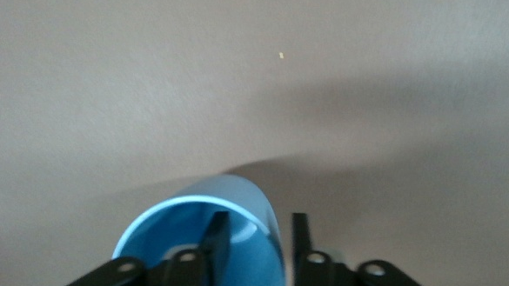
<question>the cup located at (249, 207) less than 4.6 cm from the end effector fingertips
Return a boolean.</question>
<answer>true</answer>
